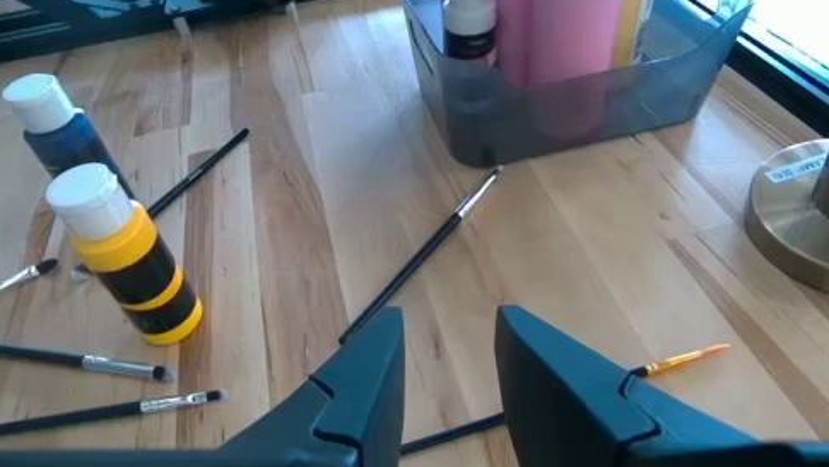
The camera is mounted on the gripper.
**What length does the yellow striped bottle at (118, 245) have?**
~0.100 m.

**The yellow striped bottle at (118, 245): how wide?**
~0.032 m.

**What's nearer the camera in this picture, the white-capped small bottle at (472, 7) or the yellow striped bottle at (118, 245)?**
The yellow striped bottle.

